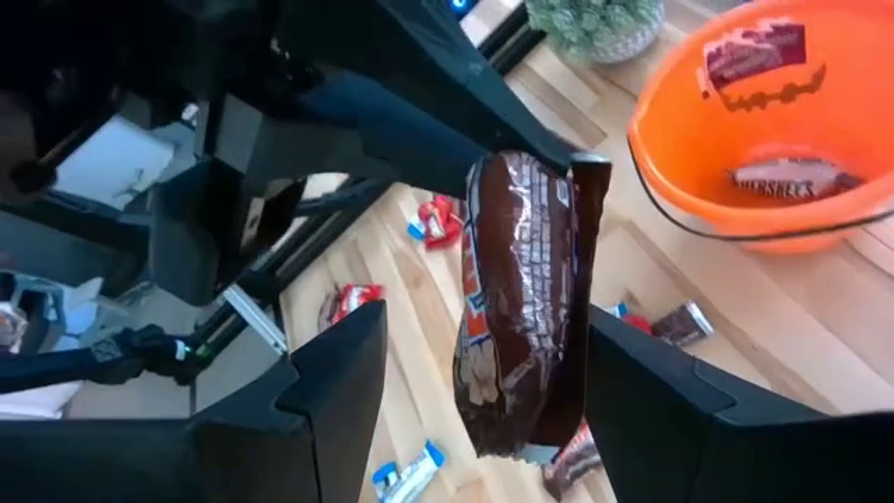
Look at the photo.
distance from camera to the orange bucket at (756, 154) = 38.3 cm.
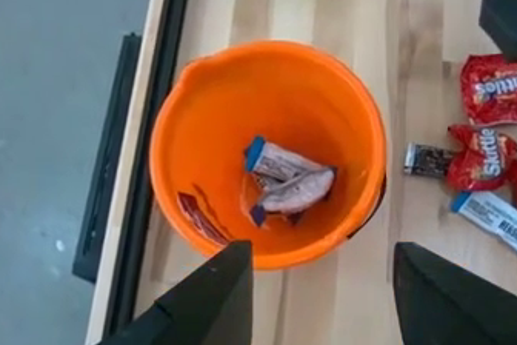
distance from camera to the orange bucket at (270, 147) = 44.5 cm.
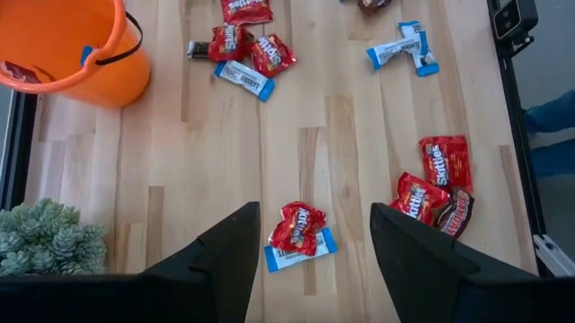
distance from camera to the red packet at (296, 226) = 38.1 cm.
